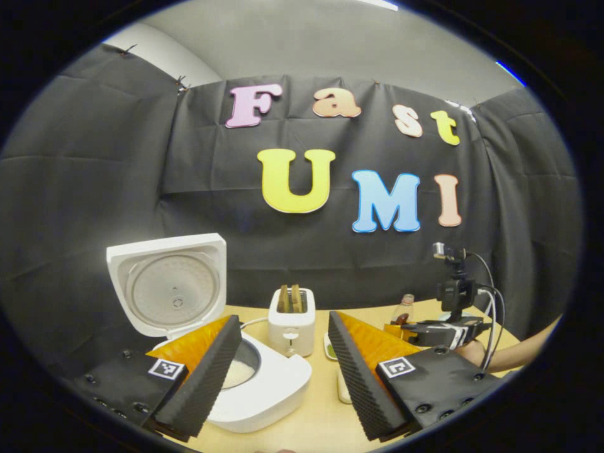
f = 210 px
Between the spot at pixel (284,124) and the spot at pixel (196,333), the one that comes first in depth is the spot at pixel (196,333).
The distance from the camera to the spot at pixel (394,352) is 0.078 m.
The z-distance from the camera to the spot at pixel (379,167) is 0.892 m.
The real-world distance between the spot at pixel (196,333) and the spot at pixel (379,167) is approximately 0.994 m.
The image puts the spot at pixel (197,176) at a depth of 0.847 m.
